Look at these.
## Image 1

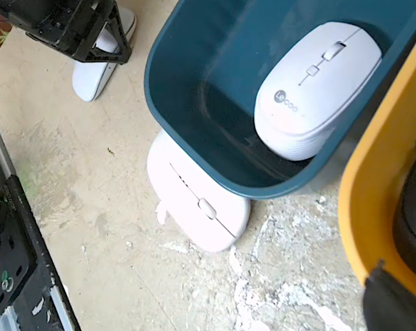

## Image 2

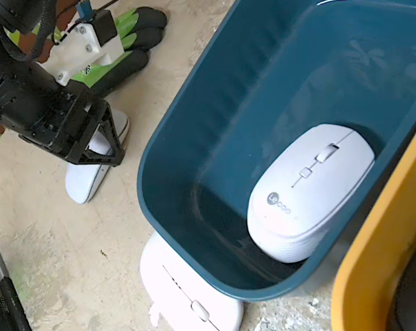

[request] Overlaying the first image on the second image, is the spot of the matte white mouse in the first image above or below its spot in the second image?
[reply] above
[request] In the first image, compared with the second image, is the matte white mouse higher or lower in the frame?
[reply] higher
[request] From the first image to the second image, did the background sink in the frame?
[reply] yes
